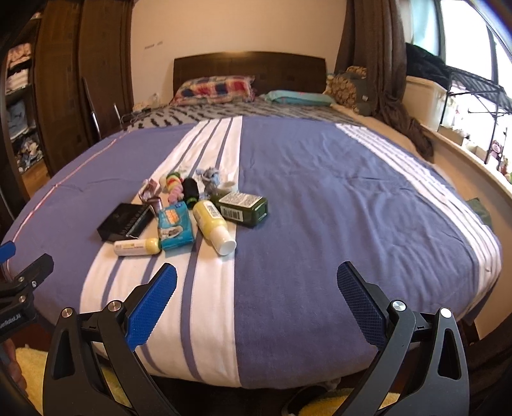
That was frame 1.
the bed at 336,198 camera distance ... 0.303 m
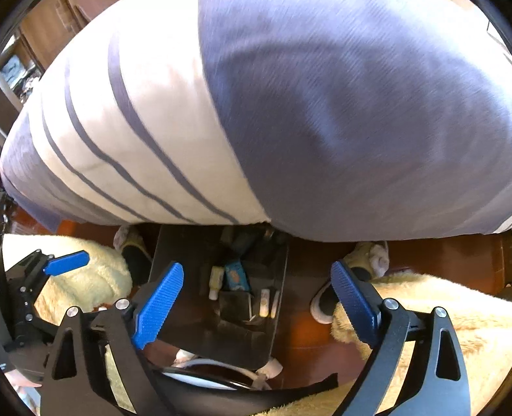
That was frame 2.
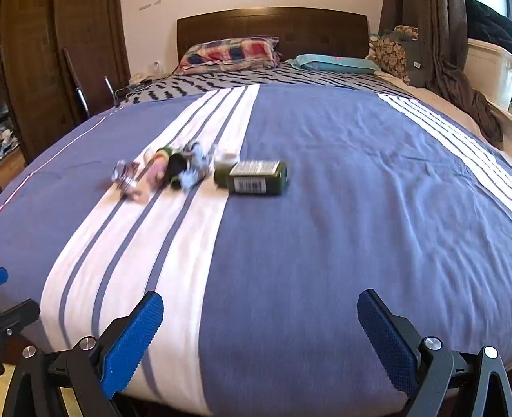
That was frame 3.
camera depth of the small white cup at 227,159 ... 0.302 m
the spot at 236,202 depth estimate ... 0.256 m
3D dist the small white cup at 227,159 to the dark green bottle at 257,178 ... 0.071 m
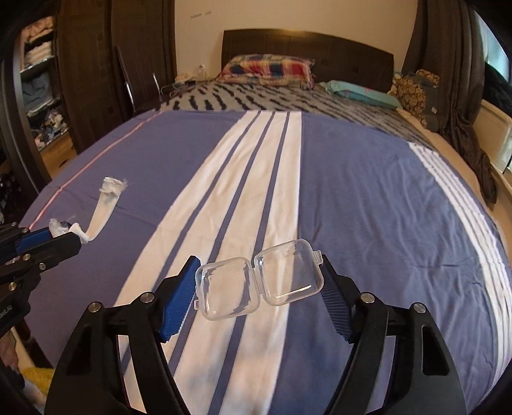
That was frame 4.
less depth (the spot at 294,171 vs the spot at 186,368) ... the spot at 186,368
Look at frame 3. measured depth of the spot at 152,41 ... 1.571 m
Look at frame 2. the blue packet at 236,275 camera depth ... 0.428 m
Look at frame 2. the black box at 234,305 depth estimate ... 0.408 m
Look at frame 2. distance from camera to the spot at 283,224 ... 0.208 m
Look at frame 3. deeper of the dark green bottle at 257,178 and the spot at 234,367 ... the dark green bottle at 257,178
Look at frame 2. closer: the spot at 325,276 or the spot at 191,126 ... the spot at 191,126
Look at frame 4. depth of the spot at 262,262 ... 0.110 m
